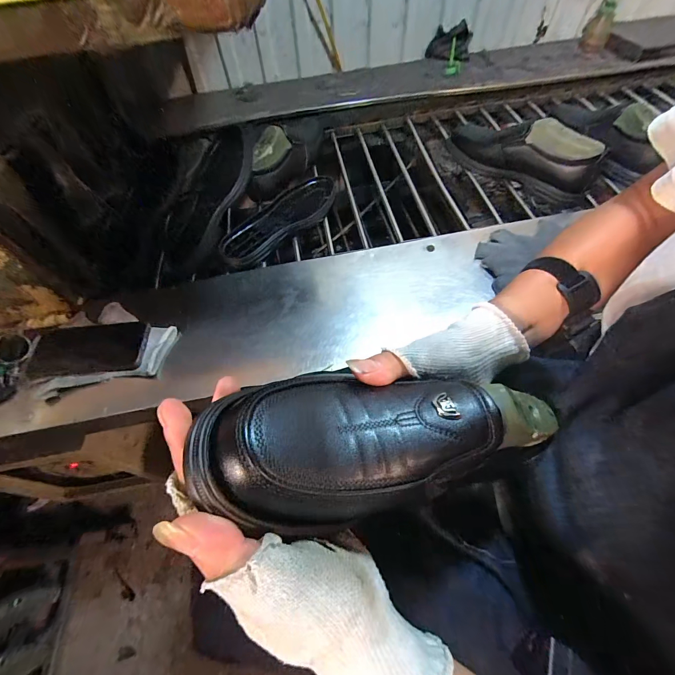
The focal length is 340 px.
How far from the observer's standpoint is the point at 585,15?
3.435ft

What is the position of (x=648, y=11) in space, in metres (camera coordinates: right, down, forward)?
(1.030, -1.079, 1.113)

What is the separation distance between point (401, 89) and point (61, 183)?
0.814m

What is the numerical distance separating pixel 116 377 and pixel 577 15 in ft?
5.249

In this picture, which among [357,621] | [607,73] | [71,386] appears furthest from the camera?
[607,73]

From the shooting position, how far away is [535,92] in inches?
37.02

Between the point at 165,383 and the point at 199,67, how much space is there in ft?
2.853

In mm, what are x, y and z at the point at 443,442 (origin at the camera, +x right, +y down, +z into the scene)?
(65, 65, 206)

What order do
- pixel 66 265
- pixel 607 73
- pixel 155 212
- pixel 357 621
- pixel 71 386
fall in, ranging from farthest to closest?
pixel 607 73, pixel 155 212, pixel 66 265, pixel 71 386, pixel 357 621

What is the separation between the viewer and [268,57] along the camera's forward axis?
917mm

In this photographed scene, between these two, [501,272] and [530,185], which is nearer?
[501,272]

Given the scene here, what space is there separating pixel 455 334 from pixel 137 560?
1.139 metres

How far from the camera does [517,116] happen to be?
38.05 inches

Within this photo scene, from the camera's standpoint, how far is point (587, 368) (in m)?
0.273

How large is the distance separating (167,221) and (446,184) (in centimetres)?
68.7

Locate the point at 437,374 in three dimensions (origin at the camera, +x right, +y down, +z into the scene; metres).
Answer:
(0.078, 0.029, 0.261)

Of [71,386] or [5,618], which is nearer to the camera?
[71,386]

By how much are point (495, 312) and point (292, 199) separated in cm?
53.4

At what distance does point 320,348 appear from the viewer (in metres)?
0.486

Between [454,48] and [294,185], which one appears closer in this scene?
[294,185]

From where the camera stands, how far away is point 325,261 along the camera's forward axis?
1.880 feet

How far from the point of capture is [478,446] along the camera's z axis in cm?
20.8

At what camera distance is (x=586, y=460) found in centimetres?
25.3
